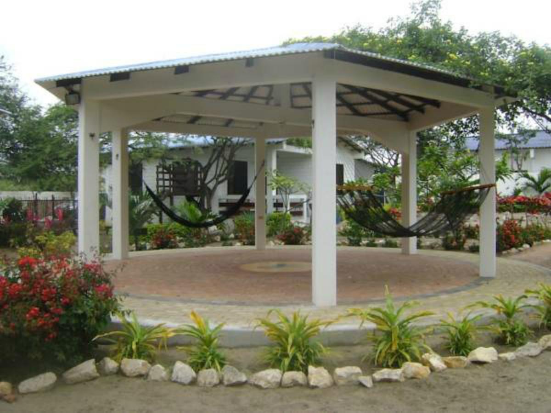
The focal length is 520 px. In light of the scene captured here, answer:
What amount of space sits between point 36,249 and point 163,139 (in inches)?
517

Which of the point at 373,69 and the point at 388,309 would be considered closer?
the point at 388,309

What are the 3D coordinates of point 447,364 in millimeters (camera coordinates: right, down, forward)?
(1354, 1245, 4129)

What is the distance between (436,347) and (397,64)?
10.2 feet

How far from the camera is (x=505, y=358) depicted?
168 inches

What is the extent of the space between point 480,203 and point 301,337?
4.63 m

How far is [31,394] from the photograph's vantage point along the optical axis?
3.68 m

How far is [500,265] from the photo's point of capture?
367 inches

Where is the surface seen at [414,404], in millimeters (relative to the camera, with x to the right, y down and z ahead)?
(932, 1328, 3506)

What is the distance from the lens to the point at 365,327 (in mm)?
4598

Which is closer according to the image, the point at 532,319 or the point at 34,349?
the point at 34,349

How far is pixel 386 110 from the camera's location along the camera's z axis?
33.2 ft

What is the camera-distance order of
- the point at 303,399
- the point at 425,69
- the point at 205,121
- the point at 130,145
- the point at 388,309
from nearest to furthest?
the point at 303,399
the point at 388,309
the point at 425,69
the point at 205,121
the point at 130,145

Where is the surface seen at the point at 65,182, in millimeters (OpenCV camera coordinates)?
(-7138, -821, 17859)

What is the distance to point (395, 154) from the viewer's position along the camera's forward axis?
2030 centimetres

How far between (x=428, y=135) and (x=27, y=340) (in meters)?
14.9

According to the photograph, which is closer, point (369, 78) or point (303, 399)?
point (303, 399)

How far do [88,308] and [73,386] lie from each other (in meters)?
0.56

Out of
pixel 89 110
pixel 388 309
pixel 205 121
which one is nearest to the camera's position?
pixel 388 309

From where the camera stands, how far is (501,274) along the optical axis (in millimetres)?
8133

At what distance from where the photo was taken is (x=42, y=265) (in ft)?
13.4

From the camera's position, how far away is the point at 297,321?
4188 mm

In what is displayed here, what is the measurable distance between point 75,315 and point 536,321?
13.7 ft
